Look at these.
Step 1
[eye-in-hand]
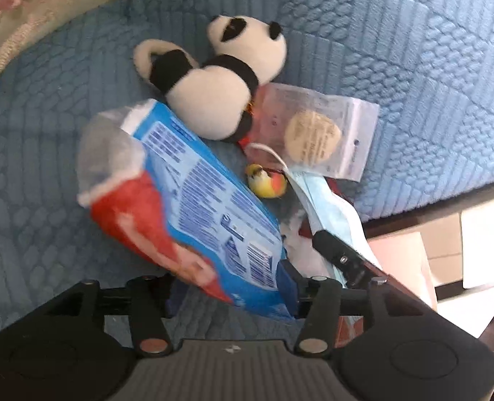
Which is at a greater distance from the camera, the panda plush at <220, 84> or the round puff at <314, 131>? round puff
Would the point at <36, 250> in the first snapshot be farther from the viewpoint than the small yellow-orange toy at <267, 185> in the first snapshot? no
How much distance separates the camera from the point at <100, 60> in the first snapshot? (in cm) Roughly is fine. 16
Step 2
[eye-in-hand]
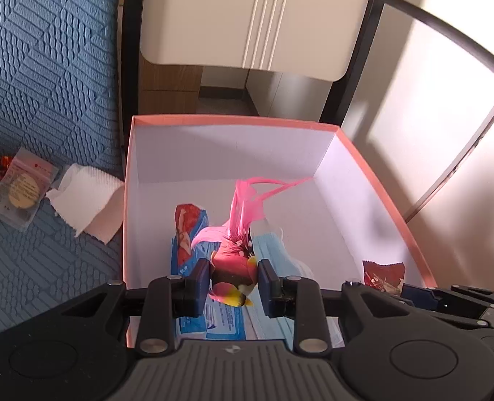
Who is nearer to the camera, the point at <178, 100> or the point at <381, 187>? point at <381, 187>
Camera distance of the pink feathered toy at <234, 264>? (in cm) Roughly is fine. 15
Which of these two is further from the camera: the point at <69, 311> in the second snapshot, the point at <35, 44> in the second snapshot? point at <35, 44> in the second snapshot
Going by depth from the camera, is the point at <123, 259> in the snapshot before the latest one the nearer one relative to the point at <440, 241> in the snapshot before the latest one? yes
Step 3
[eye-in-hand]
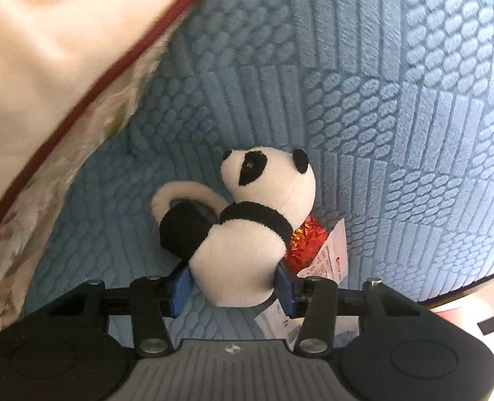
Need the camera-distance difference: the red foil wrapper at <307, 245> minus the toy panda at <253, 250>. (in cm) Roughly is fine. 7
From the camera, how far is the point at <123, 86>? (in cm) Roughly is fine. 10
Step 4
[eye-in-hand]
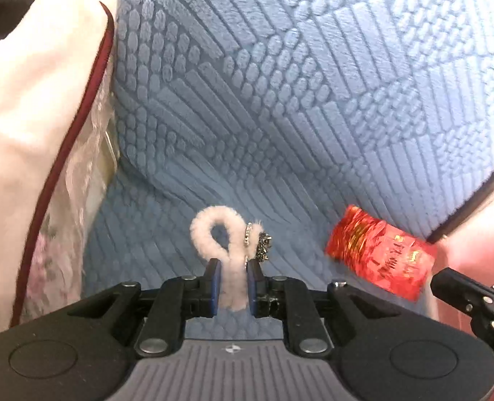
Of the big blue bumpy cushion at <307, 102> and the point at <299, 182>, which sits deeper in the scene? point at <299, 182>
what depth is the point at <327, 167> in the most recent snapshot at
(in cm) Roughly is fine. 22
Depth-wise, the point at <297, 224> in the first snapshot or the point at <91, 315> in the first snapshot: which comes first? point at <91, 315> in the first snapshot
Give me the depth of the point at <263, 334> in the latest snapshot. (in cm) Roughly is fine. 19
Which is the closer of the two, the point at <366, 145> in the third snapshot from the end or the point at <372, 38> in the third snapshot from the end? point at <372, 38> in the third snapshot from the end
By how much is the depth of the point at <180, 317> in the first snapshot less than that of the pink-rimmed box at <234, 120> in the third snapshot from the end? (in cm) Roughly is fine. 18
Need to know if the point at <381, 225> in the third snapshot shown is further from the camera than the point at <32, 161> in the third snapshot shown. yes
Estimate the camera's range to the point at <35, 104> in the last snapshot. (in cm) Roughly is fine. 10
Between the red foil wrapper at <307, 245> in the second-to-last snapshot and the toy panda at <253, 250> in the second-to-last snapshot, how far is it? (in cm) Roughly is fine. 8
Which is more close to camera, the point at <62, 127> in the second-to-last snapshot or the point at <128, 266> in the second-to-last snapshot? point at <62, 127> in the second-to-last snapshot
